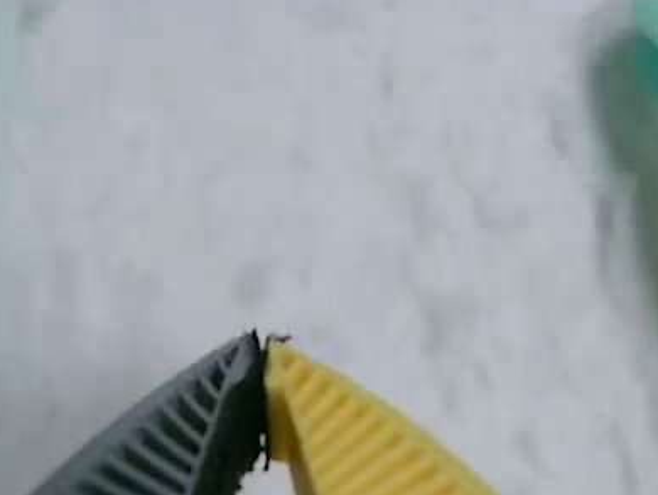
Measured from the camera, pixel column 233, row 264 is 220 millimeters away.
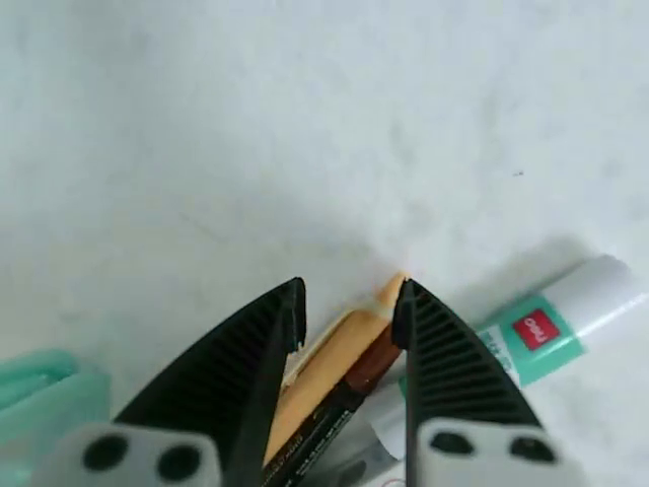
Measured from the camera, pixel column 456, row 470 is 73 millimeters away.
